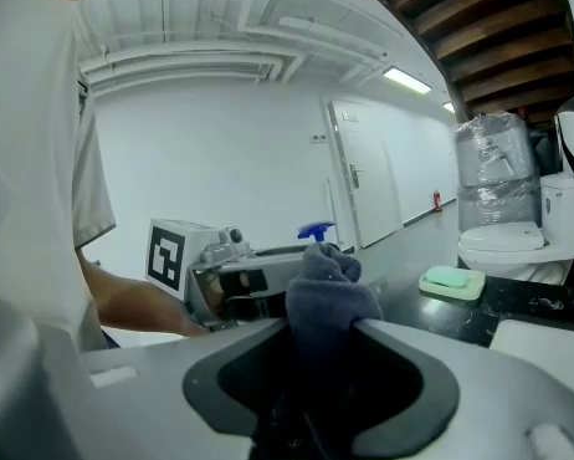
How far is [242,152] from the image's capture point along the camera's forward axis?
70.63 inches

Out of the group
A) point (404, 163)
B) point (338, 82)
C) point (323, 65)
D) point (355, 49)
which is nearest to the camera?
point (355, 49)

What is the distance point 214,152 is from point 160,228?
178.3 centimetres

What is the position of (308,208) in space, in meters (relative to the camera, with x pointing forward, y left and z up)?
(2.047, -0.234, 0.240)

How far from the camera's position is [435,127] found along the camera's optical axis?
120.03 inches

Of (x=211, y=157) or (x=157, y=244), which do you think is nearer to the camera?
(x=157, y=244)

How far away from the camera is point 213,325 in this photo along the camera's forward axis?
0.179 m

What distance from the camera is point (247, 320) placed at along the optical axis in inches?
7.54

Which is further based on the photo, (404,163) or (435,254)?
(404,163)

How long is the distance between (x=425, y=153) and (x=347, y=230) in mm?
2529

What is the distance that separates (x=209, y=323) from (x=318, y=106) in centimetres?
253.9

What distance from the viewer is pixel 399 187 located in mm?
2564

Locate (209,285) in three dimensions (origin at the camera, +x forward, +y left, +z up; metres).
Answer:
(0.176, 0.075, -0.052)

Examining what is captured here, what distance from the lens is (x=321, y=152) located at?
6.860 ft

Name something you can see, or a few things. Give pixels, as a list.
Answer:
- bunched dark blue-grey cloth (327, 291)
- toilet (516, 243)

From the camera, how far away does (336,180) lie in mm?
2164

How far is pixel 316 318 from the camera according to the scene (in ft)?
0.302

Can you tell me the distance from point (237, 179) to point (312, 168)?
831 mm
